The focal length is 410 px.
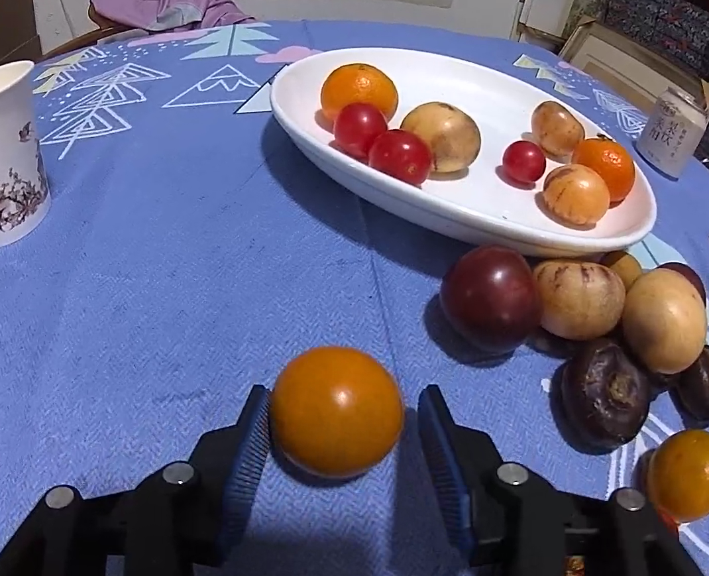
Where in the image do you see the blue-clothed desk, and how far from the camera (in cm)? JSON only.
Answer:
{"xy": [86, 324], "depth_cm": 13.5}

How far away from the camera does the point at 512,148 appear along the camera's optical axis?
0.716 ft

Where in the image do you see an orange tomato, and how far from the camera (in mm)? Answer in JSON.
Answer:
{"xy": [336, 408], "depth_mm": 98}

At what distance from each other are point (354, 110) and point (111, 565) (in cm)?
22.5

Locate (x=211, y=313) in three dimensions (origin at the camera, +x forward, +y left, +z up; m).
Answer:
(0.148, 0.055, -0.010)

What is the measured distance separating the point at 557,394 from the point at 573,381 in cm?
1.6

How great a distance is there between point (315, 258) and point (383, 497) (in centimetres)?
10.2

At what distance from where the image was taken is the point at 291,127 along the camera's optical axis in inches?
6.94

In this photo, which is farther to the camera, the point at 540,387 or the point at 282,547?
the point at 540,387

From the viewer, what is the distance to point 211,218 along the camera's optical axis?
0.185 metres

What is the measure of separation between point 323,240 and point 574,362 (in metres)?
0.119

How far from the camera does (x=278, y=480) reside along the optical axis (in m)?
0.112

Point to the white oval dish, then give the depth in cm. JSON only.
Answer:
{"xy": [484, 221], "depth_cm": 14.7}

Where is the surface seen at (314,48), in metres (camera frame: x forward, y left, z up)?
(0.376, 0.041, 0.252)

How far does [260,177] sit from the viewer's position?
211 millimetres

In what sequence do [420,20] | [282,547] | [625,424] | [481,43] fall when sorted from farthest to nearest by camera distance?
[420,20] > [481,43] > [625,424] > [282,547]

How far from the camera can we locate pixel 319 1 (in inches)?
41.91

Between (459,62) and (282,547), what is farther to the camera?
(459,62)

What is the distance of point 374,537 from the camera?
0.340ft

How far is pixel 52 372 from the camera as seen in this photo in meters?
0.118
